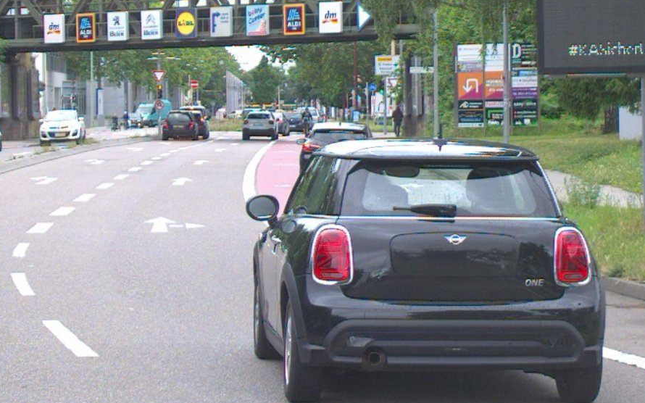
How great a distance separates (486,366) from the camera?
40.3ft

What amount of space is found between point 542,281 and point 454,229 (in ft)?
1.65

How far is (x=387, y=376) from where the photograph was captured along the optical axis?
12266 millimetres

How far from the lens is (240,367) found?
15498 millimetres

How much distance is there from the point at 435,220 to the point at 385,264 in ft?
1.16

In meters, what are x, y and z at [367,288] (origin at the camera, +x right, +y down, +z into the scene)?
(0.22, 0.43, 12.39)

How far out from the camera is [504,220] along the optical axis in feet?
41.2

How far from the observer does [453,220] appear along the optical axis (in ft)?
40.9

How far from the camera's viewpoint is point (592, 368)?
40.7 feet

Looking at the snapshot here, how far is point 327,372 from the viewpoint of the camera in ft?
40.5

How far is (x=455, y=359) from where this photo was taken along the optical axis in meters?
12.2

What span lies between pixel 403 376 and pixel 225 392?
1.86 m

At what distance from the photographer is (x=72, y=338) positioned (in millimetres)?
17576

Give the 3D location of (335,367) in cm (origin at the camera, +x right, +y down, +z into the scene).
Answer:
(6, 82, 1239)

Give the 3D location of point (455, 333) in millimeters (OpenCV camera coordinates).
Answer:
(654, 644, 12238)

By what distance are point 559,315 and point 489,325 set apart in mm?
384
